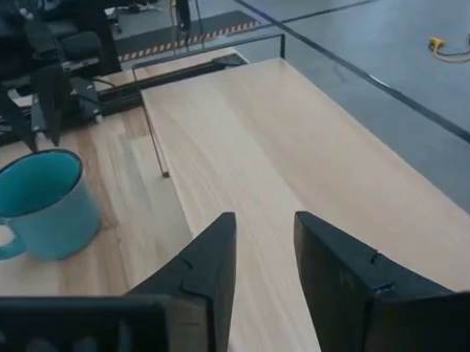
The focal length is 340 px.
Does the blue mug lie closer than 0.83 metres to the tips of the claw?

Yes.

